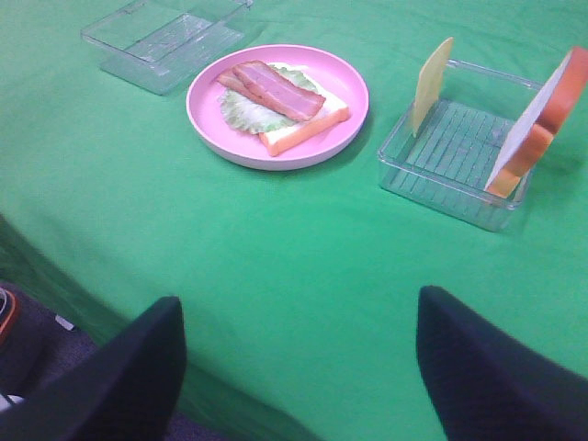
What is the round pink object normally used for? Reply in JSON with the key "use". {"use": "holding or serving food"}
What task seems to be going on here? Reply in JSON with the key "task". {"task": "assembling a sandwich"}
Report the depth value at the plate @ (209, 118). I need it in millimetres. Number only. 521
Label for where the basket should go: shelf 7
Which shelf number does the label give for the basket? The label says the basket should go on shelf 7.
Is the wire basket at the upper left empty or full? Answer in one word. Empty
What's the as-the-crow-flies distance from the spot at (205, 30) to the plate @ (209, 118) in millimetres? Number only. 181
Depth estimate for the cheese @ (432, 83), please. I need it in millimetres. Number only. 506
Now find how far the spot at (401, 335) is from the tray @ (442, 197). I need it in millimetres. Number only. 143
